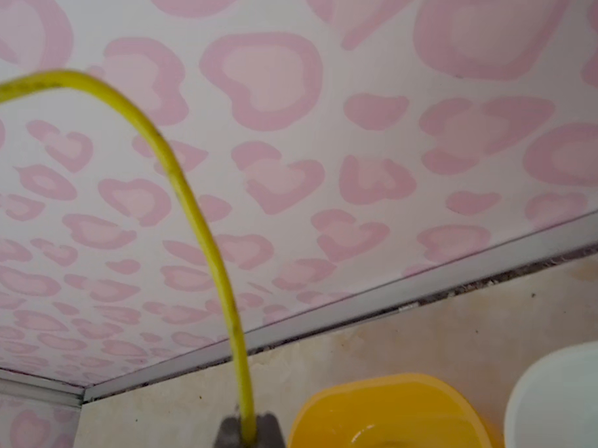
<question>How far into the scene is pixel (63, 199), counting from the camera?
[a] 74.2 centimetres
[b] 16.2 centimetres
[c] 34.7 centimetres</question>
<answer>[c]</answer>
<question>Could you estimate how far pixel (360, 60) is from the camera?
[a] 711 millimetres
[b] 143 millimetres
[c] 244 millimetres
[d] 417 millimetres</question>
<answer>[c]</answer>
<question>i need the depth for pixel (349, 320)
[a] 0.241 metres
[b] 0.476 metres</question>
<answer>[b]</answer>
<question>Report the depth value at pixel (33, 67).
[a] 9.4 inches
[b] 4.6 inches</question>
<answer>[a]</answer>
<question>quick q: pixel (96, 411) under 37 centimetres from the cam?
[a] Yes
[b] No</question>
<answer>[b]</answer>
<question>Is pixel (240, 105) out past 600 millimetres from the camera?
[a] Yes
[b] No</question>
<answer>[b]</answer>
